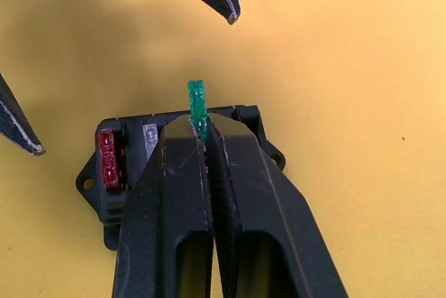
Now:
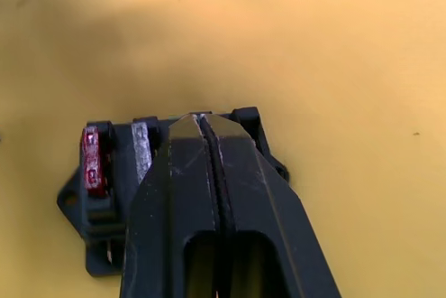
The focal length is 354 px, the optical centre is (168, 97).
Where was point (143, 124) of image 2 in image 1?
[153, 125]
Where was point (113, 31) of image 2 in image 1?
[130, 22]
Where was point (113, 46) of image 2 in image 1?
[129, 38]
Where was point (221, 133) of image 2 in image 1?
on the gripper
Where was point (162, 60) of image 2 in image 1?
[174, 57]
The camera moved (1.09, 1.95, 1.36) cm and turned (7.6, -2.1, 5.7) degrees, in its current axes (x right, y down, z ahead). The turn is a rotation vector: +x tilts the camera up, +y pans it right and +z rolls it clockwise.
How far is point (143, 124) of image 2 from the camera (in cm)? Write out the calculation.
Same point in image 1: (153, 125)
Lens distortion: small
Without the rotation = (153, 125) rotated by (-7.6, 2.1, -5.7) degrees = (171, 174)
Parallax in y = 174 − 124 = 50 px
Pixels from centre = 174 − 97 = 77 px
Depth = (focal length × move down − pixels from centre × move ahead) ÷ parallax = (354 × 1.95 − 77 × 1.36) ÷ 50 = (690.3 − 104.72) ÷ 50 = 585.58 ÷ 50 = 11.7 cm
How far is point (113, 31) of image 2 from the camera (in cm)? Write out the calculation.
Same point in image 1: (130, 22)
Lens distortion: small
Without the rotation = (130, 22) rotated by (-7.6, 2.1, -5.7) degrees = (139, 73)
Parallax in y = 73 − 31 = 42 px
Pixels from centre = 73 − 97 = -24 px
Depth = (focal length × move down − pixels from centre × move ahead) ÷ parallax = (354 × 1.95 − (-24) × 1.36) ÷ 42 = (690.3 − (-32.64)) ÷ 42 = 722.94 ÷ 42 = 17.2 cm
